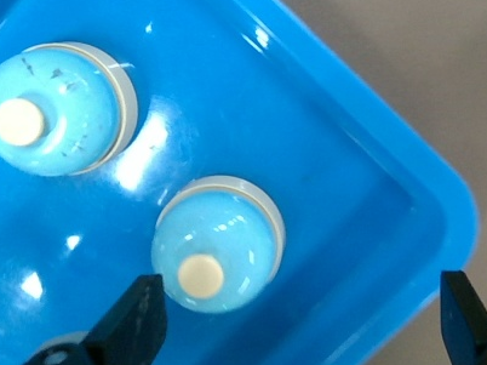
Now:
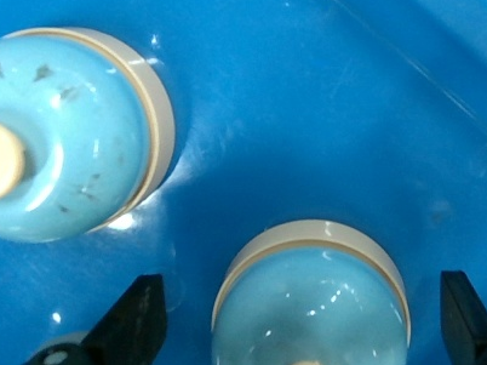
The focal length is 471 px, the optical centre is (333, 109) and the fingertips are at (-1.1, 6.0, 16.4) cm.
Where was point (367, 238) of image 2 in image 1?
[265, 193]
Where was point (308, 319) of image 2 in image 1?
[213, 232]
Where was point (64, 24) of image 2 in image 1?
[69, 40]
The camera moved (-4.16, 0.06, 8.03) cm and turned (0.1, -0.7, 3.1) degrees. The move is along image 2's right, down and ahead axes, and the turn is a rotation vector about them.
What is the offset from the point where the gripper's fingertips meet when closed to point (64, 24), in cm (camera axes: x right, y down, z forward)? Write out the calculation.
Same point in image 1: (69, 40)
Lens distortion: small
Without the rotation = (69, 40) rotated by (-0.1, 0.7, -3.1) degrees = (73, 55)
Parallax in y = 55 - 24 = 31 px
Pixels from centre = 55 - 109 = -54 px
Depth = (focal length · move down - pixels from centre · move ahead) / parallax = (471 · 0.06 - (-54) · 8.03) / 31 = (28.26 - (-433.62)) / 31 = 461.88 / 31 = 14.9 cm
Right of the camera = (x - centre x) · depth / focal length = (64 - 333) · 14.9 / 471 = -8.5 cm
Down from the camera = (y - centre y) · depth / focal length = (24 - 109) · 14.9 / 471 = -2.7 cm
From the fingertips = (right, down, depth) - fingertips = (-8.5, -2.7, 14.9) - (-1.1, 6.0, 16.4) = (-7.4, -8.7, -1.5) cm
Between the fingers? no
